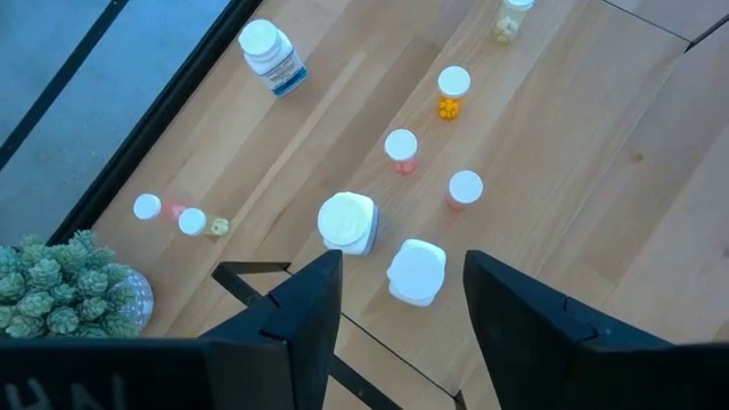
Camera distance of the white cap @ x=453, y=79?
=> Maybe 31.1 cm.
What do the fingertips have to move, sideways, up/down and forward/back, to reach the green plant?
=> Move the gripper 27.7 cm to the left, 12.3 cm down and 17.7 cm forward.
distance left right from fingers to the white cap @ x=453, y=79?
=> About 6.2 cm to the right.
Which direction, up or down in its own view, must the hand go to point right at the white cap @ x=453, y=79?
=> Shift up.
